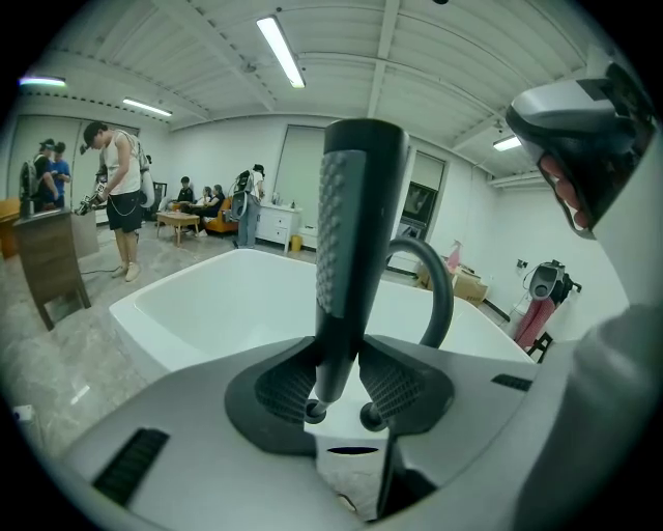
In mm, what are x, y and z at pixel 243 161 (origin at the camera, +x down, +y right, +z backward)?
(-2181, -1898, -2709)

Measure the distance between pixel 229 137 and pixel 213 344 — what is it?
13.607 feet

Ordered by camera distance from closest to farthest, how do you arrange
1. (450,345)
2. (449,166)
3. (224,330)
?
1. (224,330)
2. (450,345)
3. (449,166)

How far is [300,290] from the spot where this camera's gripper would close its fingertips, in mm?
782

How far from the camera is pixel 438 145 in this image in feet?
7.167

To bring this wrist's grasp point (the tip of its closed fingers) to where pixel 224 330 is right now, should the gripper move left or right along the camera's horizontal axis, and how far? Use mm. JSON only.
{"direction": "left", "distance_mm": 525}

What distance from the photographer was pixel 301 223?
10.233ft

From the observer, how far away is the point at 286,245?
266.5 cm

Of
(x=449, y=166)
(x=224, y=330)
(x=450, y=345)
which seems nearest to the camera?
(x=224, y=330)

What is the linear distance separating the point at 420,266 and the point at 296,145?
3566 mm

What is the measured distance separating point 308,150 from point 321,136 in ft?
1.307

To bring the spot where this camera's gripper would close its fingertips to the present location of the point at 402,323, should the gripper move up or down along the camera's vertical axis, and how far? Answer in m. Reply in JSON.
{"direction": "down", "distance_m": 0.297}

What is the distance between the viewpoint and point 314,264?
33.62 inches

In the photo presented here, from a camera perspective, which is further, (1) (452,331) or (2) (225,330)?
(1) (452,331)

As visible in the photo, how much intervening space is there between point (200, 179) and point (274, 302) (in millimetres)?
4080

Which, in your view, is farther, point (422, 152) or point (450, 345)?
point (422, 152)

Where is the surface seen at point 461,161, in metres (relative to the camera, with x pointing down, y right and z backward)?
(-2.109, 2.639, -2.324)

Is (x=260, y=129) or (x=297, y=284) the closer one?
(x=297, y=284)

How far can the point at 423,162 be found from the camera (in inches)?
100.61

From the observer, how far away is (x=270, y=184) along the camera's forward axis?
2.865 meters

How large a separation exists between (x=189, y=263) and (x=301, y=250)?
1929mm

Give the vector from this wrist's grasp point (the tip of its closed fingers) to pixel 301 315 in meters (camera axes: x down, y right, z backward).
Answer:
(0.252, -0.190, -0.766)

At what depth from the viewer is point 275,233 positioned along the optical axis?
2.608m

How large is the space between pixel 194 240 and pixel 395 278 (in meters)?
3.627

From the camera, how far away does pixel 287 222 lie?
2.542m

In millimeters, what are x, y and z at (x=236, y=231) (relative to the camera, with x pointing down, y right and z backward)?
(-673, -2036, -2960)

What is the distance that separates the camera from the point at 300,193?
295.9 centimetres
